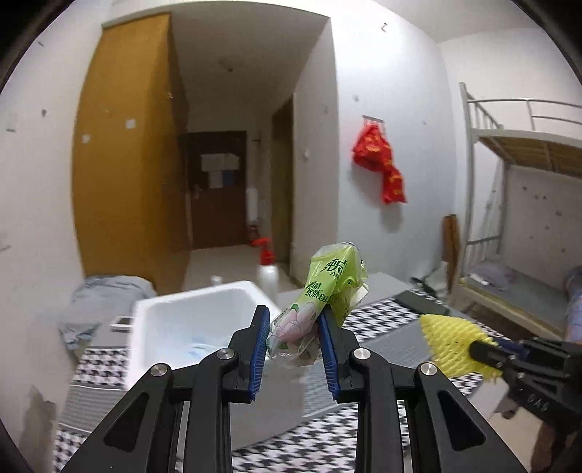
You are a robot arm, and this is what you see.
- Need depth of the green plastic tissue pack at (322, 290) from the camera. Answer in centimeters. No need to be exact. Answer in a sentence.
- From the lens, the green plastic tissue pack at (322, 290) is about 11 cm away.
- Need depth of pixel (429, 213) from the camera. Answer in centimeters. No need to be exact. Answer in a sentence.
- From the lens, pixel (429, 213) is about 184 cm away.
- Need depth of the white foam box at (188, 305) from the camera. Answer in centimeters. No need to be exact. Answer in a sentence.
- From the lens, the white foam box at (188, 305) is about 28 cm away.
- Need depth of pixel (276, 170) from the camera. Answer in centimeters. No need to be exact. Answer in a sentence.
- From the lens, pixel (276, 170) is about 277 cm away.
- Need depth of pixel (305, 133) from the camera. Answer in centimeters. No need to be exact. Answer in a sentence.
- From the lens, pixel (305, 133) is about 180 cm away.
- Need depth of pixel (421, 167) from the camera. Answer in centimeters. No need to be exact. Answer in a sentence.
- From the lens, pixel (421, 167) is about 166 cm away.
